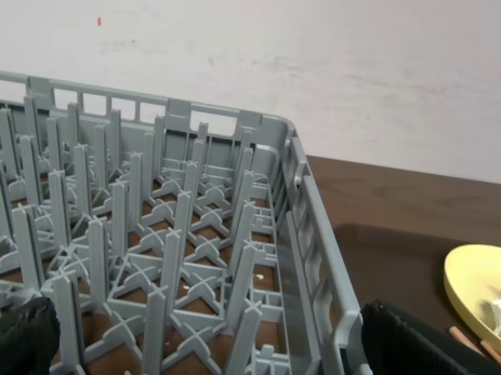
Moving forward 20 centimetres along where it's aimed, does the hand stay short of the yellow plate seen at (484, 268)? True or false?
true
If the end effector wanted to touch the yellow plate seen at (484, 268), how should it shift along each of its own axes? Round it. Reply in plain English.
Shift 31 centimetres right, 17 centimetres down and 24 centimetres forward.
